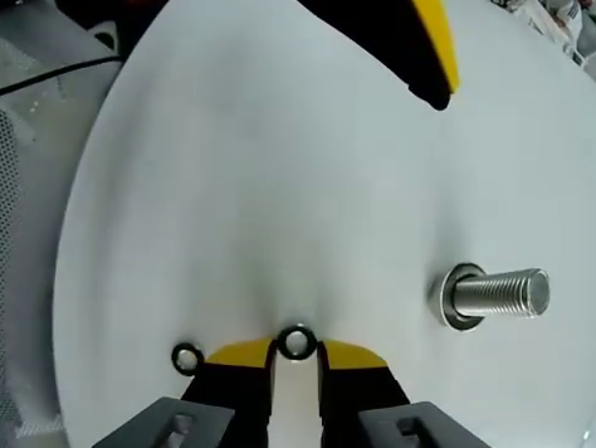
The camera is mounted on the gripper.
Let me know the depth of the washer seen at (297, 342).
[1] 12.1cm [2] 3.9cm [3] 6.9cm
1

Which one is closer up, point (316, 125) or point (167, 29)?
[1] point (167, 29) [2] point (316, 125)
2

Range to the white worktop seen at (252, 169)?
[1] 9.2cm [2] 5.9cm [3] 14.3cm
3

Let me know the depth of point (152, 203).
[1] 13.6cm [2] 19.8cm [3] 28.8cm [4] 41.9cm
1

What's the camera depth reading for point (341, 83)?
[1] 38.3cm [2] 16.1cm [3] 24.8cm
2

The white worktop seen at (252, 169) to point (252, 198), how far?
1.7cm

